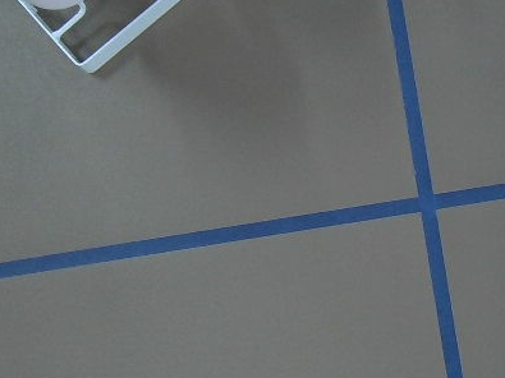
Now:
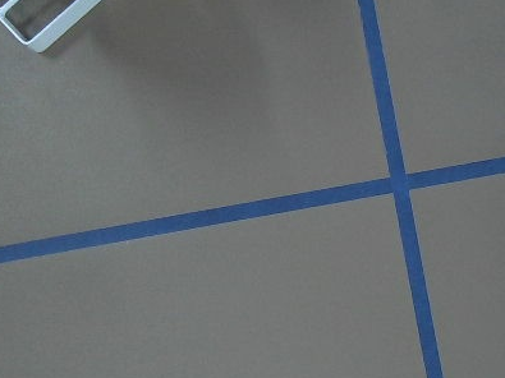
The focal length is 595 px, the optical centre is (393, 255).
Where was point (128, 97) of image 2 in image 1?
[172, 117]
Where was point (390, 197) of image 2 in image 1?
[418, 216]
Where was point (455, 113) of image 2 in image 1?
[482, 137]
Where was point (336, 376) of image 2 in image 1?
out of view
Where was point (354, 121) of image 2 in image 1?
[385, 143]
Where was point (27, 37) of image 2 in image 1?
[80, 59]
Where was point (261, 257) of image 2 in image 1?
[294, 270]
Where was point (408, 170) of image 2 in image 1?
[436, 190]
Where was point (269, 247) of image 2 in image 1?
[301, 261]
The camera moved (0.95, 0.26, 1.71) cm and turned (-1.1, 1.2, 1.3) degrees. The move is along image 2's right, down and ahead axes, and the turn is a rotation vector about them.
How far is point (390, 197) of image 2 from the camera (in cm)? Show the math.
Same point in image 1: (418, 216)
Lens distortion: small
Corrected for the turn = (418, 216) rotated by (1.1, -1.2, -1.3) degrees = (405, 204)
Disparity in x = 405 − 390 = 15 px
Pixels from centre = 405 − 393 = 12 px
Depth = (focal length × move right − pixels from centre × move ahead) ÷ disparity = (595 × 0.95 − 12 × 1.71) ÷ 15 = (565.25 − 20.52) ÷ 15 = 544.73 ÷ 15 = 36.3 cm
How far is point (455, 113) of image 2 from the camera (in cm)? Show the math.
Same point in image 1: (482, 137)
Lens distortion: small
Corrected for the turn = (482, 137) rotated by (1.1, -1.2, -1.3) degrees = (467, 124)
Disparity in x = 467 − 455 = 12 px
Pixels from centre = 467 − 393 = 74 px
Depth = (focal length × move right − pixels from centre × move ahead) ÷ disparity = (595 × 0.95 − 74 × 1.71) ÷ 12 = (565.25 − 126.54) ÷ 12 = 438.71 ÷ 12 = 36.6 cm
